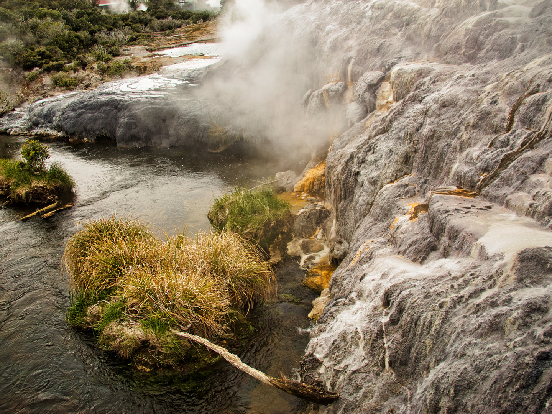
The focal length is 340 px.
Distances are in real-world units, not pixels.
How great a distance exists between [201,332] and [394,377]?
10.1 feet

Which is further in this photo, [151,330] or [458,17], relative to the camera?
[458,17]

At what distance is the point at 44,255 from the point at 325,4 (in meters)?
16.0

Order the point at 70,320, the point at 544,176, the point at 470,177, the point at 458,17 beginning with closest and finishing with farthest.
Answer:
the point at 544,176 < the point at 470,177 < the point at 70,320 < the point at 458,17

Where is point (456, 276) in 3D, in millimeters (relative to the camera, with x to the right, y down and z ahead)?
(1774, 687, 3277)

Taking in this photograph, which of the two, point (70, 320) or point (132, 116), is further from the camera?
point (132, 116)

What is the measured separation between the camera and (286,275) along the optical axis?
25.5 ft

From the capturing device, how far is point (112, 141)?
2056 centimetres

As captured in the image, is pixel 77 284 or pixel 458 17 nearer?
pixel 77 284

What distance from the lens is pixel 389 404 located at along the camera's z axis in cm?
322

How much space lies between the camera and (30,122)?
23.5 meters

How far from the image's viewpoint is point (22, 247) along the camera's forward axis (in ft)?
29.8

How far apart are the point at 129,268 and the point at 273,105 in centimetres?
1287

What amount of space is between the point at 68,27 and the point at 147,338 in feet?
143

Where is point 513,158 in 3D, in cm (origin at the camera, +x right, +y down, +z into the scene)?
(306, -63, 427)

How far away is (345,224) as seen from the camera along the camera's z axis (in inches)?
302

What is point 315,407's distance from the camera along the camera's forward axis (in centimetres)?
415

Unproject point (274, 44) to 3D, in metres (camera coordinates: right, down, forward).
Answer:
(-0.07, -8.49, 17.83)

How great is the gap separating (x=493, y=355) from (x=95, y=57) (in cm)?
3493

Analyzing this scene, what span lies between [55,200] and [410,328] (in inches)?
488

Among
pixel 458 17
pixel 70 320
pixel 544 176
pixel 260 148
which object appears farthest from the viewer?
pixel 260 148

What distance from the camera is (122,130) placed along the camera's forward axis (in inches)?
770

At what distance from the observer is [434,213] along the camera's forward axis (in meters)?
4.20
